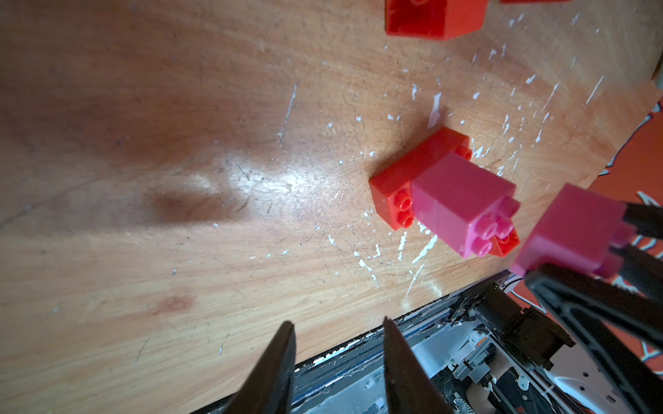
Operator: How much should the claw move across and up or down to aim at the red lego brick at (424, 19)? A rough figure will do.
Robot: Right: 3 cm, up: 10 cm.
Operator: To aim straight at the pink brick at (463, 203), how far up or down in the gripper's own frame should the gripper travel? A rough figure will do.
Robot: Up: 4 cm.
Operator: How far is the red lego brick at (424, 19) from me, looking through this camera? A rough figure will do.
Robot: About 8 cm.
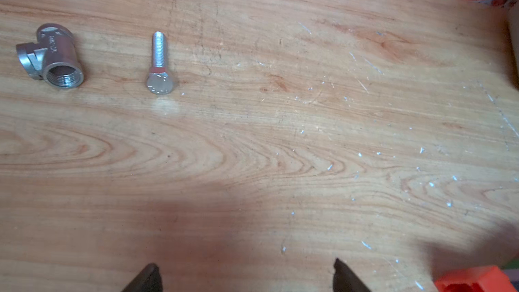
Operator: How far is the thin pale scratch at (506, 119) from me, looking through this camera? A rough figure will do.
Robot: About 24 cm.
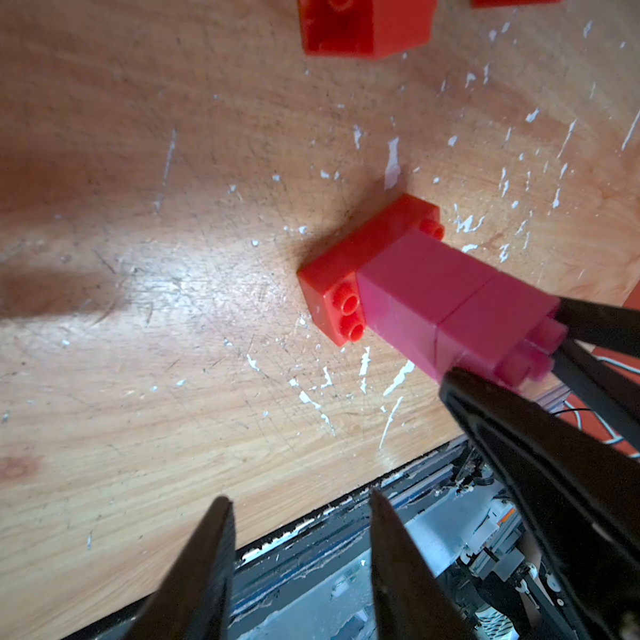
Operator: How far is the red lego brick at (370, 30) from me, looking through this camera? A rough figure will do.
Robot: About 8 cm.
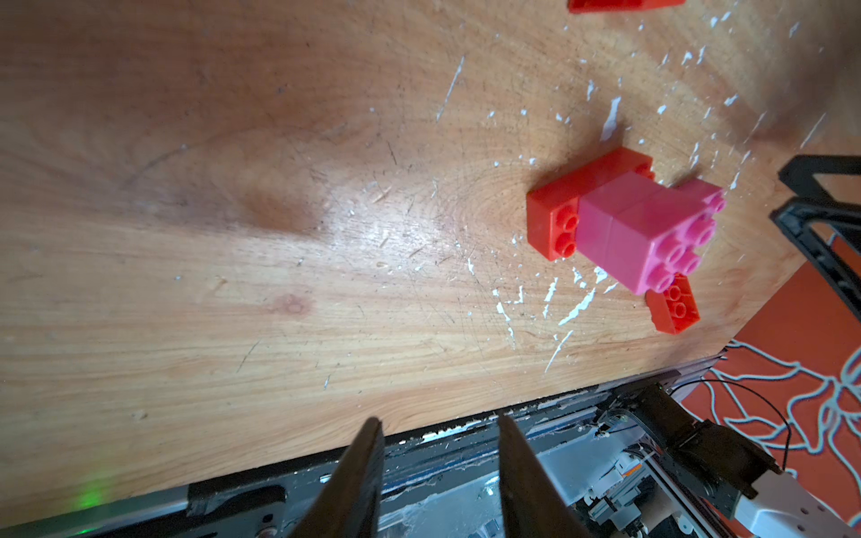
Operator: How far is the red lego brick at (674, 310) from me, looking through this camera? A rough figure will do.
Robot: About 27 cm.
